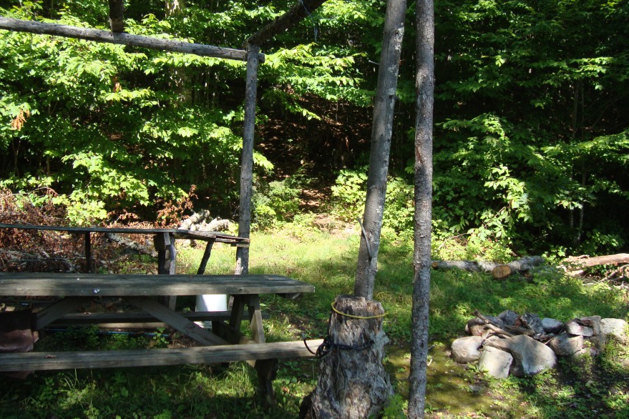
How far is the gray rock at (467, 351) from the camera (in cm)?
470.7
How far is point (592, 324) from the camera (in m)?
5.09
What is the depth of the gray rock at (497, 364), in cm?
446.5
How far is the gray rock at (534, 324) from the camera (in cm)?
522.3
